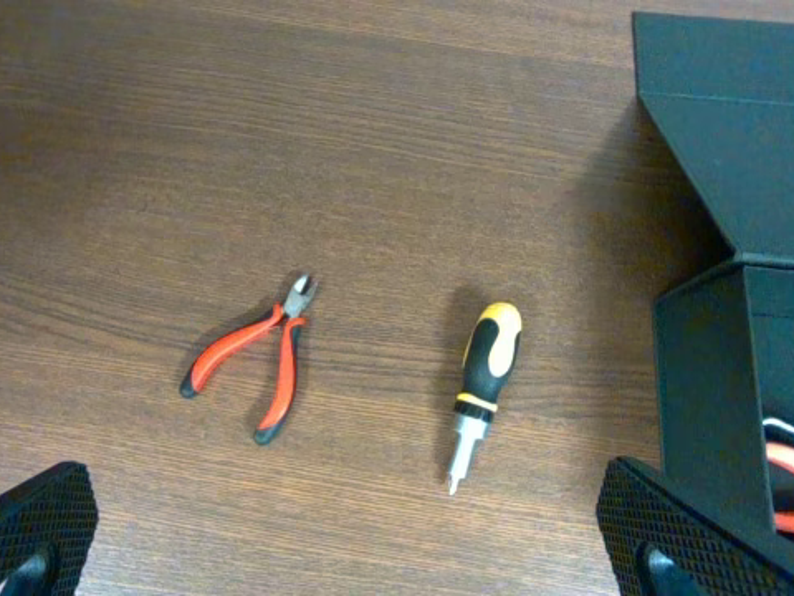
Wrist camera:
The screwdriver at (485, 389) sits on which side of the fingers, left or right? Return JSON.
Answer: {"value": "right"}
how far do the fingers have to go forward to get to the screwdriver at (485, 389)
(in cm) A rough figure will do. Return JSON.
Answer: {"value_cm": 19}
